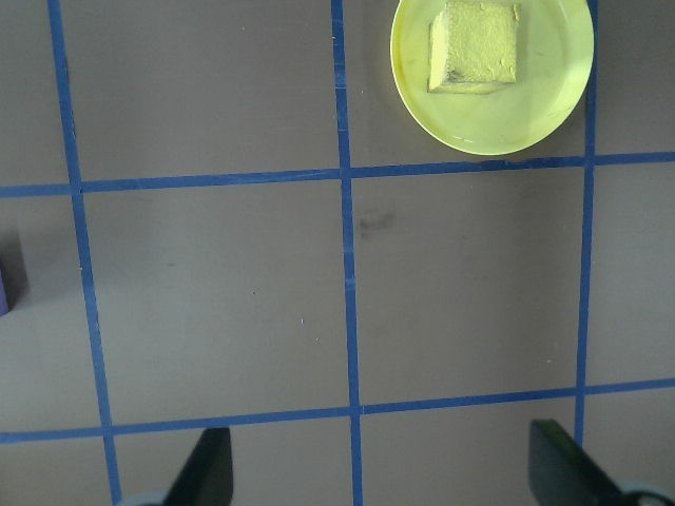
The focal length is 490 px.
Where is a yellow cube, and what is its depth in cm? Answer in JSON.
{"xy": [475, 34], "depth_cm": 38.0}
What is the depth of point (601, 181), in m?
0.474
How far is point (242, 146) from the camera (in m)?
0.441
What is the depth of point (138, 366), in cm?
46.8
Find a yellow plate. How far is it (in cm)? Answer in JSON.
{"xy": [502, 121], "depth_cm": 45.4}
